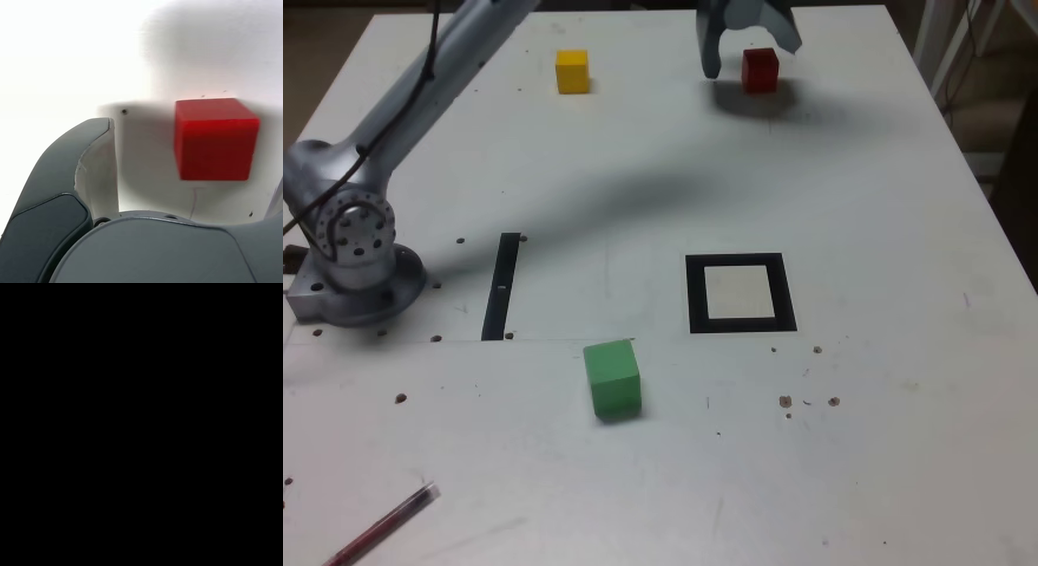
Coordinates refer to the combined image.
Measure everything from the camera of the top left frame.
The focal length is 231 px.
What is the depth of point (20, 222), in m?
0.068
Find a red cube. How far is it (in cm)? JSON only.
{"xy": [215, 138], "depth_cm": 12.9}
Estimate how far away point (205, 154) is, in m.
0.134
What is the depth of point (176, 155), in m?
0.162
